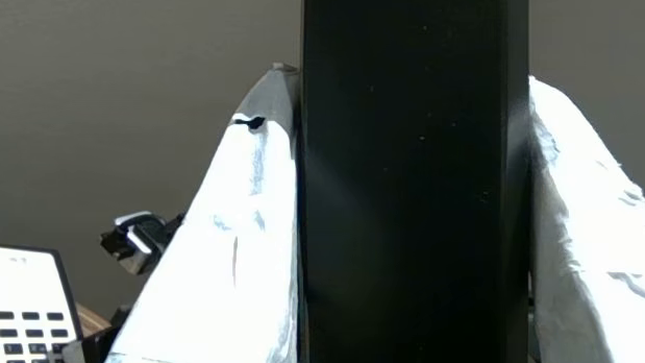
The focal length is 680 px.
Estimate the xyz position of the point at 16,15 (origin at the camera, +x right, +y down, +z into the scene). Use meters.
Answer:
(-0.292, -0.159, 0.641)

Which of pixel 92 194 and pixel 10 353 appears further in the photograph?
pixel 92 194

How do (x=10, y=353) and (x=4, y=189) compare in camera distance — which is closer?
(x=10, y=353)

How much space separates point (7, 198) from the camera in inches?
30.20

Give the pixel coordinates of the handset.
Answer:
(410, 56)

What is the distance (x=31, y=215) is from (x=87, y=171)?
3.12 inches

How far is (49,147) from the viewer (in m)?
0.759

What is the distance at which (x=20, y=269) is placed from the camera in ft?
2.154

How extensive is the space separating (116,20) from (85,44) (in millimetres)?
40

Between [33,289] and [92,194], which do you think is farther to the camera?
[92,194]

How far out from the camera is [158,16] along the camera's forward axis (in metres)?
0.736

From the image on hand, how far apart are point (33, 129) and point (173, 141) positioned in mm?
179

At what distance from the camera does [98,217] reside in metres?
0.869

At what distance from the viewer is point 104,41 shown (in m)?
0.716

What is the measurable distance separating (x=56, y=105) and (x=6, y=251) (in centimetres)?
16.5

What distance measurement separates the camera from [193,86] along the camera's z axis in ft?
2.714

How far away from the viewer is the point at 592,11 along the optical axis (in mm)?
1019

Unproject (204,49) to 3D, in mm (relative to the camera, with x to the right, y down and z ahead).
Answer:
(-140, -159, 803)
